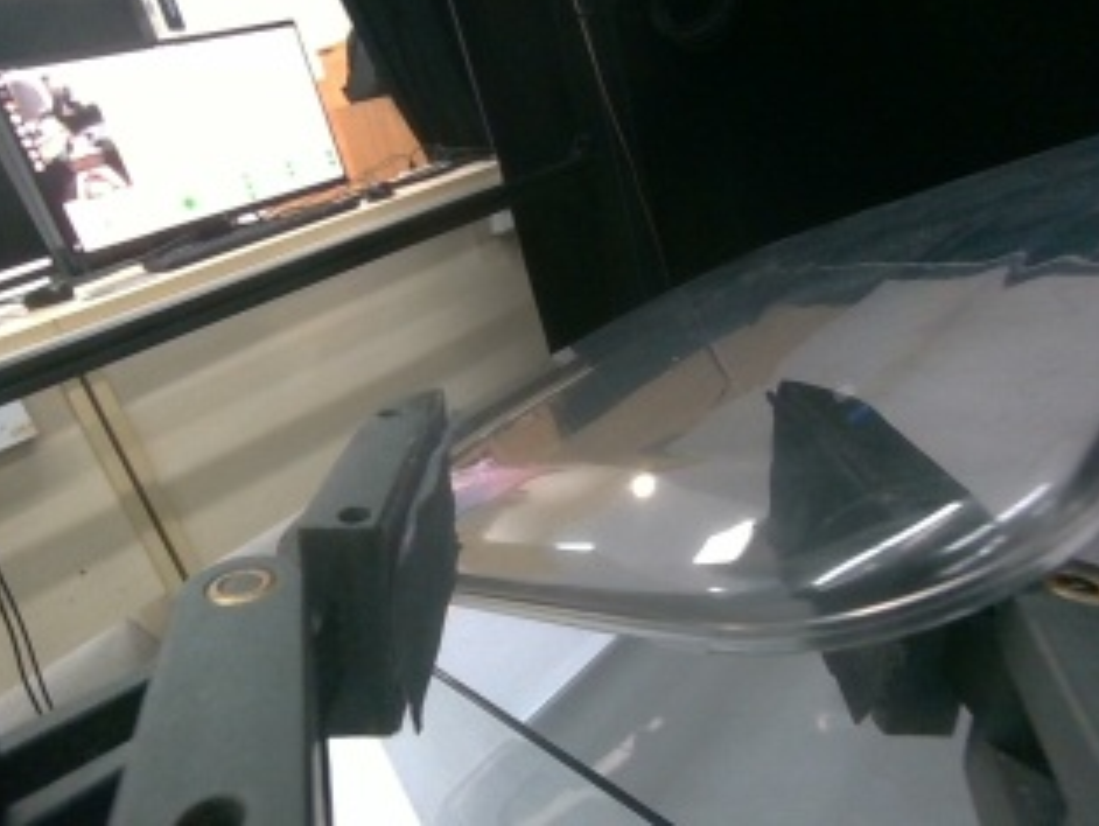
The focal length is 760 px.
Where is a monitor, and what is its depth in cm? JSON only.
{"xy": [169, 134], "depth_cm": 149.1}
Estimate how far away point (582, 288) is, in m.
1.445
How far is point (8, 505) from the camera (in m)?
1.112
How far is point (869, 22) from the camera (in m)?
1.127
